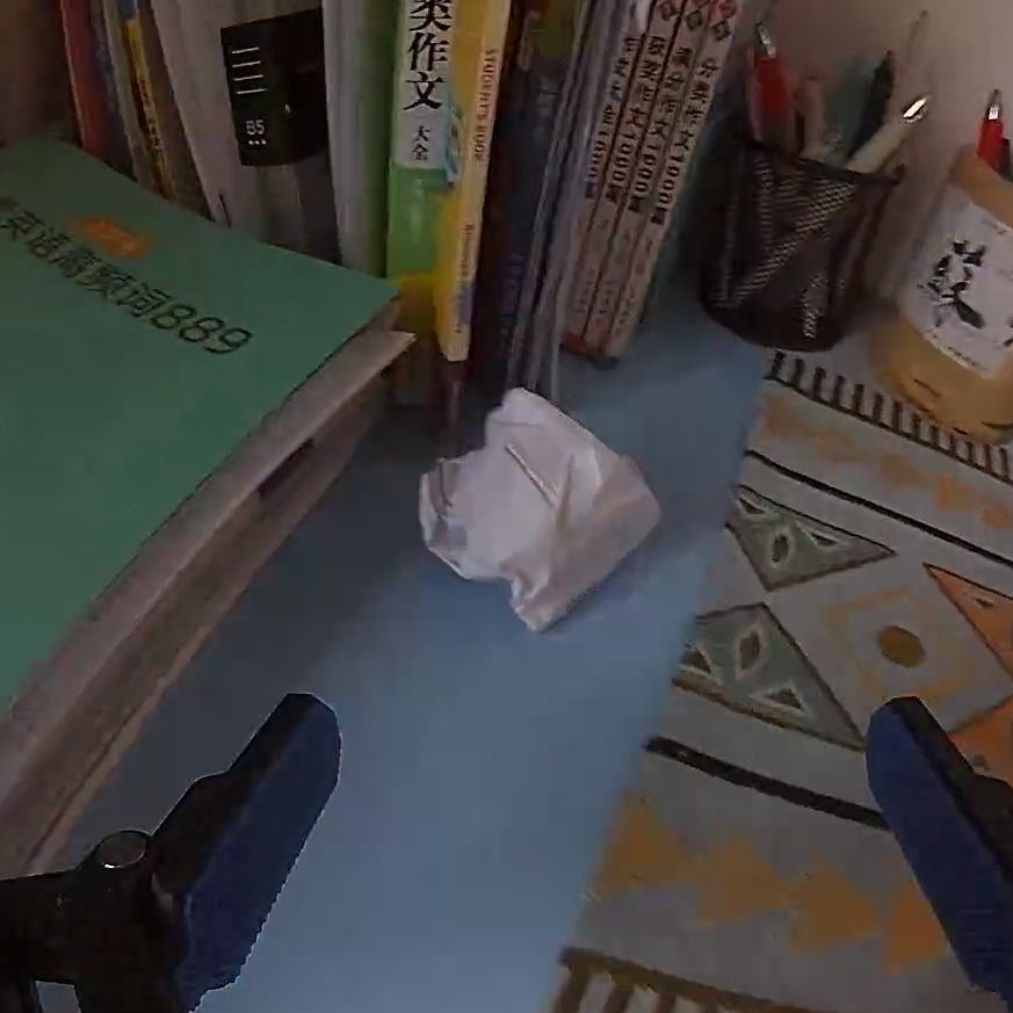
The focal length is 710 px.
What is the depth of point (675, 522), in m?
0.236
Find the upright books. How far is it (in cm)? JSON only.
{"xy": [442, 80], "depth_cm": 16.8}
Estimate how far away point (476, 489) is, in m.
0.177
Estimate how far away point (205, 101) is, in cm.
18.8
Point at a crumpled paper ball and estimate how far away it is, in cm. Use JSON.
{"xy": [541, 509], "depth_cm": 17.3}
